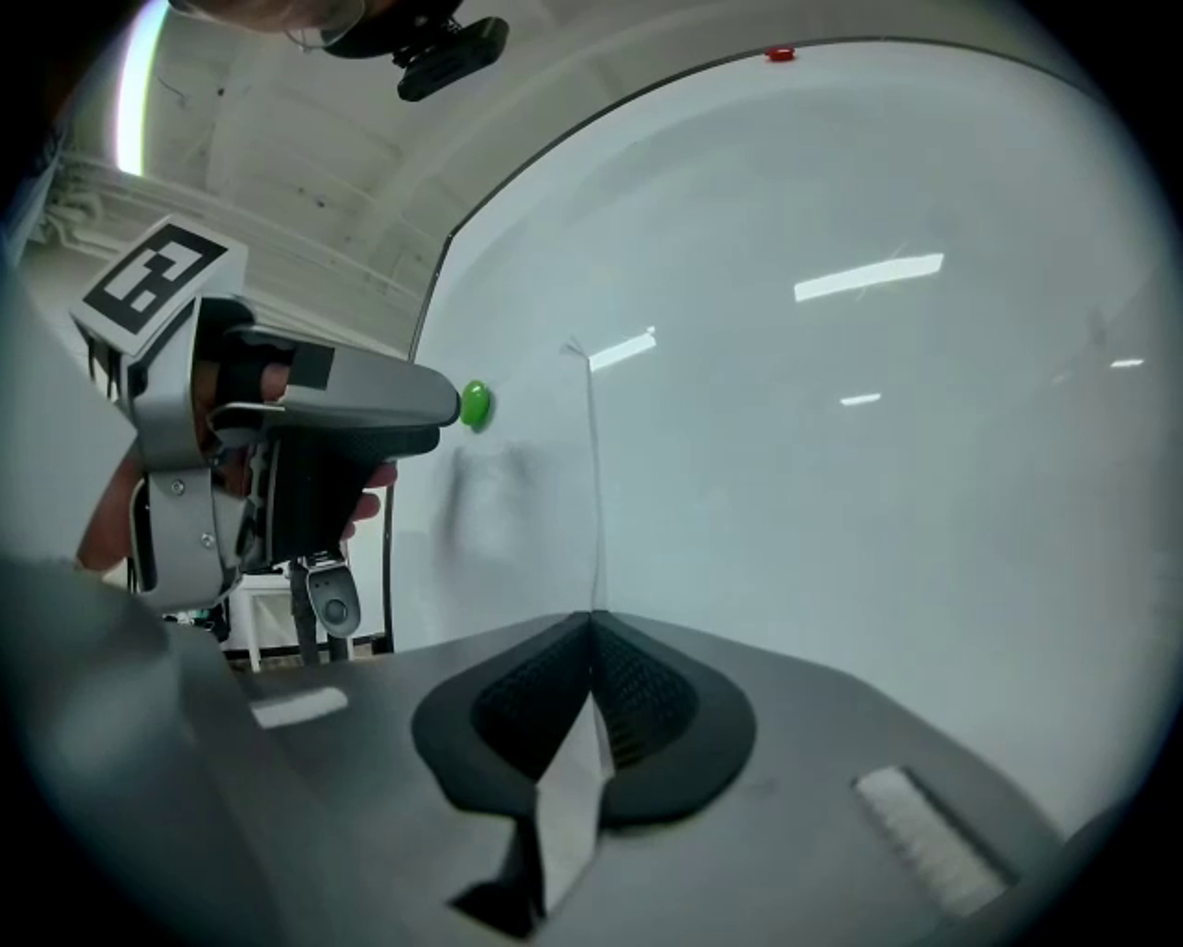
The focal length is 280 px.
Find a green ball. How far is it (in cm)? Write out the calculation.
Location: (474, 400)
Endpoints: (475, 381), (475, 428)
Size in the image = 428 - 381 = 47 px
Actual size ≈ 2.9 cm
Distance from the camera = focal length * actual size / size in the image = 280 * 2.9 / 47 = 17.3 cm
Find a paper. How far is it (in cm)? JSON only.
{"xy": [494, 515], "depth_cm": 14.9}
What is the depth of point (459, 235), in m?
0.312
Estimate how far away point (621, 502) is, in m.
0.106
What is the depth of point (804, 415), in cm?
7.4
